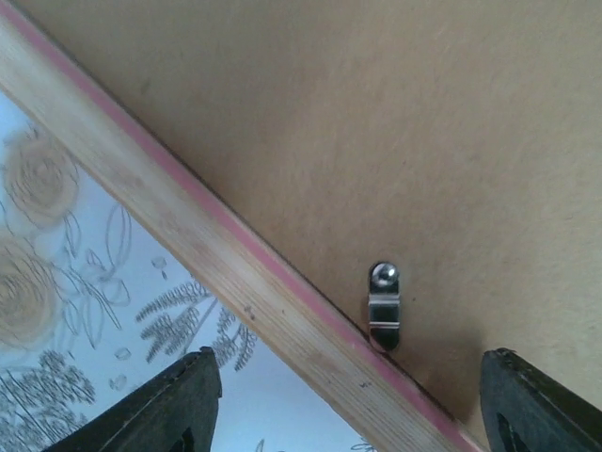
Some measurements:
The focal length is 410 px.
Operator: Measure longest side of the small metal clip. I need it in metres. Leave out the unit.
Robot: 0.023
